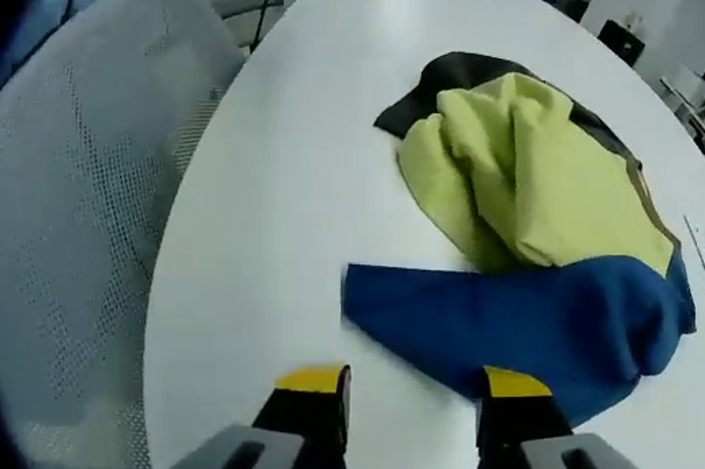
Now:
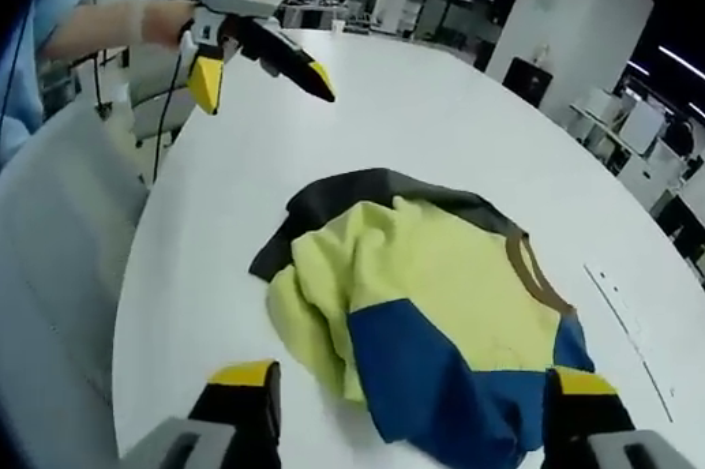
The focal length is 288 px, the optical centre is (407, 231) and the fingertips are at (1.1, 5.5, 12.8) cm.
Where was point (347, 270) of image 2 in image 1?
[502, 130]
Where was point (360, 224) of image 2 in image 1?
[513, 92]
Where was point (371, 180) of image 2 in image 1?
[512, 68]
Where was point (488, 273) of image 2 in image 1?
[614, 188]
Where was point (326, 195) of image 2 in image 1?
[468, 67]
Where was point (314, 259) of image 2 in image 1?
[464, 111]
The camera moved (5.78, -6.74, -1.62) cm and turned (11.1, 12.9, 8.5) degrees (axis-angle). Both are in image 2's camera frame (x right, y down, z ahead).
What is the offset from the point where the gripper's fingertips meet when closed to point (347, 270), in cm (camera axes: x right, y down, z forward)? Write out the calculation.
Match in image 1: (502, 130)
Lens distortion: too large to triangulate
Estimated depth ≈ 20.9 cm
Right of the camera ≈ -4.5 cm
Down from the camera ≈ 2.9 cm
From the fingertips = (right, down, depth) - fingertips = (-4.5, 2.9, 20.9) - (1.1, 5.5, 12.8) = (-5.6, -2.6, 8.1) cm
If I closed now, would that point be between the fingertips? no
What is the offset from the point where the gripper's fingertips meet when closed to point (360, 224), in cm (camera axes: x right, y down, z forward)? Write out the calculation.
Match in image 1: (513, 92)
Lens distortion: too large to triangulate
Estimated depth ≈ 23.2 cm
Right of the camera = (x - centre x) × depth / focal length = (360 - 407) × 23.2 / 288 = -3.8 cm
Down from the camera = (y - centre y) × depth / focal length = (224 - 231) × 23.2 / 288 = -0.6 cm
From the fingertips = (right, down, depth) - fingertips = (-3.8, -0.6, 23.2) - (1.1, 5.5, 12.8) = (-4.9, -6.1, 10.4) cm
If I closed now, would that point be between the fingertips? no
